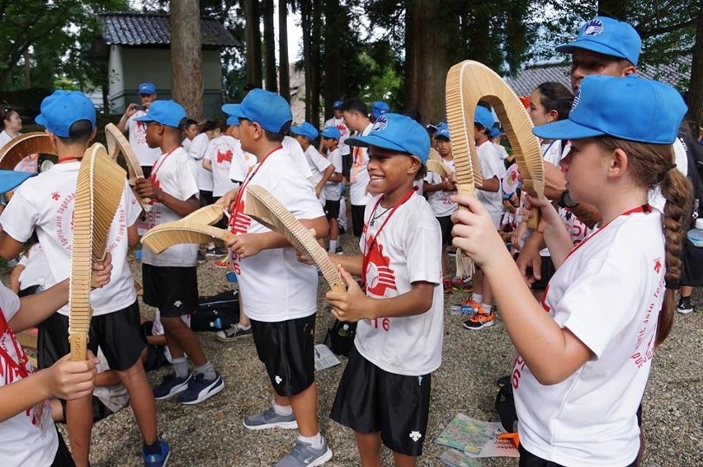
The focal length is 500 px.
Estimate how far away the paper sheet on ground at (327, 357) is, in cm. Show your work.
Edge pixels: (321, 343), (321, 371)
Real size ≈ 23.0 cm
Size in the image = 371 - 343 = 28 px
Distance = focal length * real size / size in the image = 500 * 23.0 / 28 = 410.7 cm
